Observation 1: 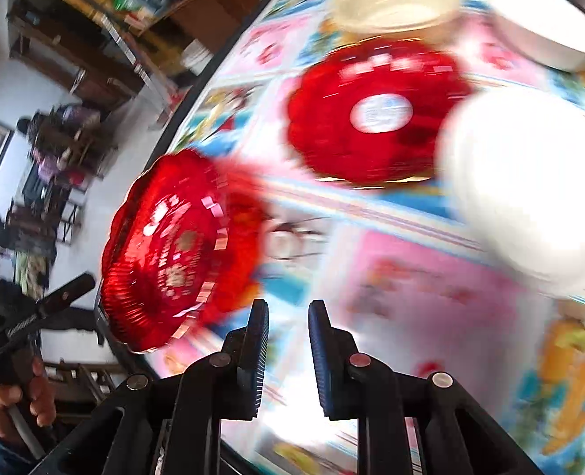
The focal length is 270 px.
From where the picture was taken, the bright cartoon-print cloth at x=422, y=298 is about 0.156 metres away.
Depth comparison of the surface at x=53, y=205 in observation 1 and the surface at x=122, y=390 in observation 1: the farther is the surface at x=53, y=205 in observation 1.
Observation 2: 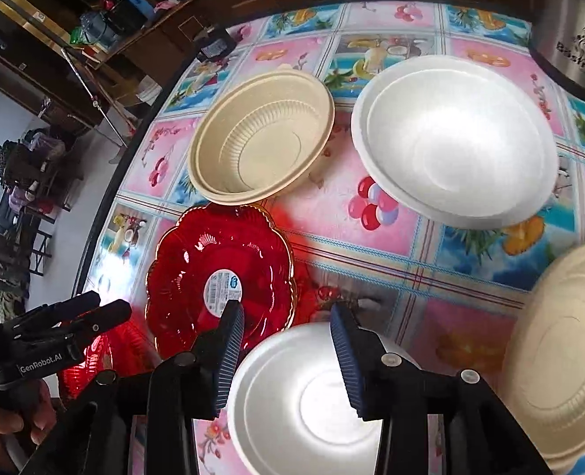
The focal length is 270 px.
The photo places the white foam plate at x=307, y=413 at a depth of 0.175 metres.
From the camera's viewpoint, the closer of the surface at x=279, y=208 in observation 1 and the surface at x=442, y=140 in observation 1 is the surface at x=442, y=140 in observation 1.
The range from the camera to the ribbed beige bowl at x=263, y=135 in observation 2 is 0.276 metres.
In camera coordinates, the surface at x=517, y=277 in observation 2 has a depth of 0.145 metres.
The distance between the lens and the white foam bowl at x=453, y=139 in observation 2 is 0.188 metres.
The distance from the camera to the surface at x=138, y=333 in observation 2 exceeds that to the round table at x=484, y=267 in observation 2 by 0.112 metres.
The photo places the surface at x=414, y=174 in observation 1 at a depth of 0.182 metres.
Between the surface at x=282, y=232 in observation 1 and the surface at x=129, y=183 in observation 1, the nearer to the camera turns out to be the surface at x=282, y=232 in observation 1.
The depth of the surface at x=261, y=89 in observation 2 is 0.250 metres.
